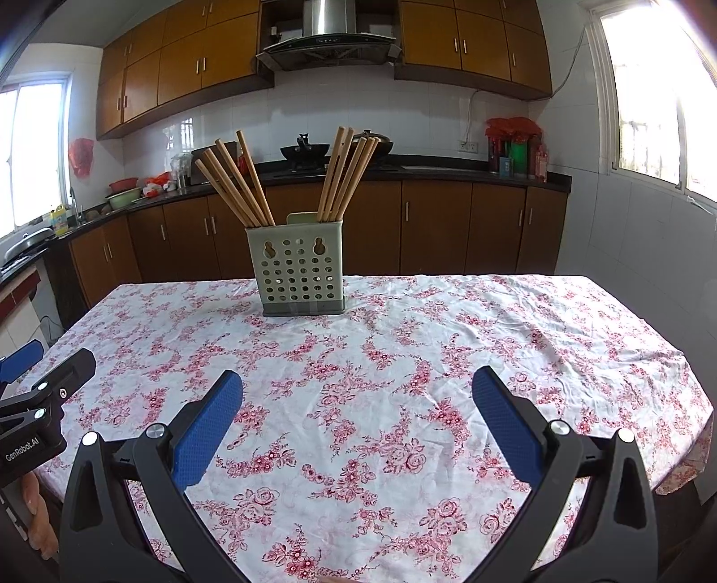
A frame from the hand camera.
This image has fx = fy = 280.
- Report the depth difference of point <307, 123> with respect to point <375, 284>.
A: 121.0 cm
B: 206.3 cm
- A
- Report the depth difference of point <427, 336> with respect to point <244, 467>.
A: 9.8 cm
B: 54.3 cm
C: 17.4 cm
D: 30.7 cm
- C
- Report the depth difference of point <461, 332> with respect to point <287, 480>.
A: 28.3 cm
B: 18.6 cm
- B
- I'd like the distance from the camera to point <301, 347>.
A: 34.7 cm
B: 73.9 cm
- A
